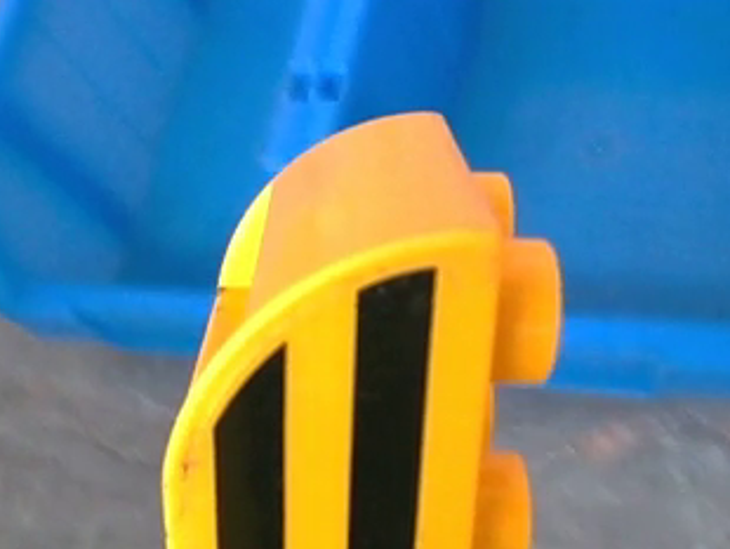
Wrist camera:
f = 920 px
Operator: Say how far the orange brick at pixel (354, 458) is from the spot at pixel (144, 57). I need it in mm.
Robot: 417 millimeters.
Operator: If I'm looking through this camera, how far away is the spot at pixel (686, 189), in mm?
Robot: 366 millimeters.
Operator: How much distance separates the camera from the orange brick at pixel (354, 458), in mm?
Robot: 63 millimeters.
Operator: Tell me whether the spot at pixel (231, 206) is closer to the camera than the spot at pixel (655, 528). Reply YES or NO.
Robot: NO.
